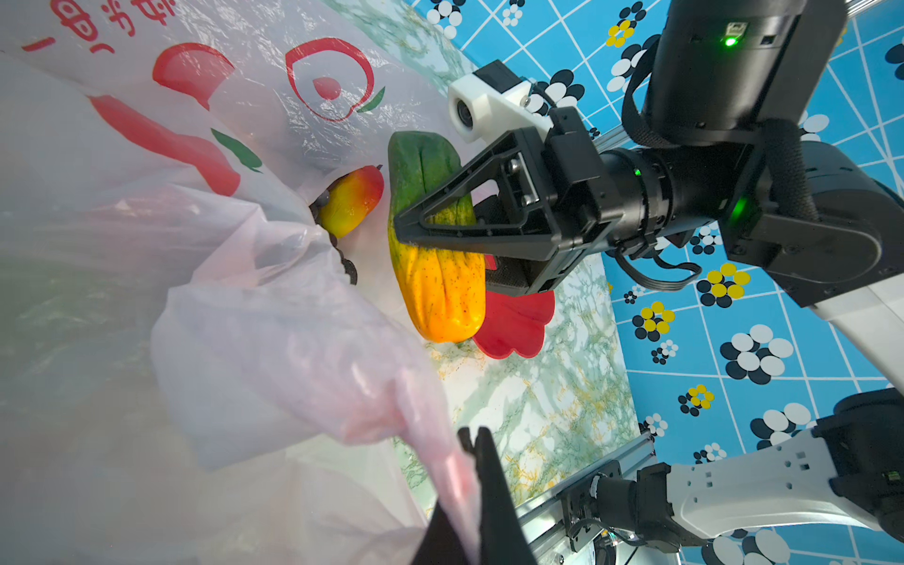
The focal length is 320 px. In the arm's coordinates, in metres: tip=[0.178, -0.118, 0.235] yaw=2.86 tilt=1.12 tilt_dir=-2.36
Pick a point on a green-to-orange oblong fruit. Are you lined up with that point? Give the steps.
Green-to-orange oblong fruit: at (441, 287)
Spot straight below the gripper: (252, 434)
Offset right in the image ≈ 0.021 m
Offset up in the image ≈ 0.062 m
Image right, in the arm's axes = (cos(yaw), sin(yaw)) = (cos(2.86), sin(2.86)) = (-0.961, 0.278)
Image up, in the arm's axes = (-sin(yaw), cos(yaw)) = (-0.278, -0.961)
Move = offset right · image right + offset up · image up = 0.021 · (-0.961, 0.278) + 0.062 · (-0.278, -0.961) = (-0.037, -0.054) m
Goal = tip + move = (0.178, -0.118) + (-0.037, -0.054) = (0.141, -0.172) m
Distance to move = √((-0.037)² + (-0.054)²) = 0.065 m
Lined up (within 0.02 m)? 0.065 ≥ 0.02, so no
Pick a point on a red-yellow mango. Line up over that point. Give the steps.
Red-yellow mango: at (351, 206)
Spot straight below the gripper: (252, 434)
Offset right in the image ≈ 0.025 m
Offset up in the image ≈ 0.179 m
Image right, in the arm's axes = (cos(yaw), sin(yaw)) = (cos(2.86), sin(2.86)) = (-0.961, 0.278)
Image up, in the arm's axes = (-sin(yaw), cos(yaw)) = (-0.278, -0.961)
Move = offset right · image right + offset up · image up = 0.025 · (-0.961, 0.278) + 0.179 · (-0.278, -0.961) = (-0.074, -0.165) m
Goal = tip + move = (0.178, -0.118) + (-0.074, -0.165) = (0.104, -0.283) m
Distance to move = √((-0.074)² + (-0.165)²) = 0.181 m
Lined up before moving (within 0.02 m)? 0.181 ≥ 0.02, so no
